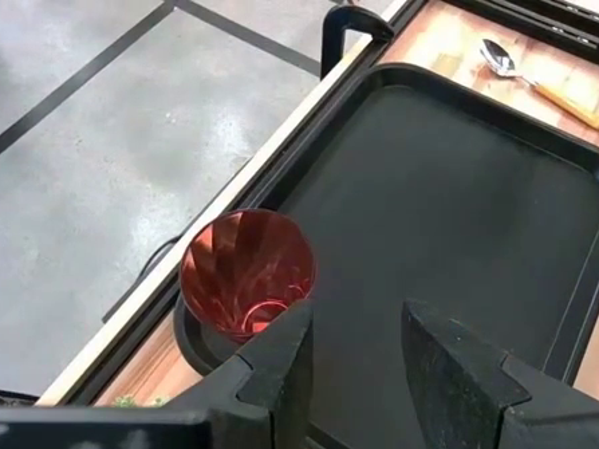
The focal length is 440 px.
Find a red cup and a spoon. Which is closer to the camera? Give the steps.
Red cup: at (247, 266), depth ≈ 34.2 cm
Spoon: at (500, 62), depth ≈ 59.9 cm
Compare the depths: 34.2 < 59.9
Closer: red cup
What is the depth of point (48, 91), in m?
1.738
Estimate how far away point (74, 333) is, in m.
1.290
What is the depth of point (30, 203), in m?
1.497
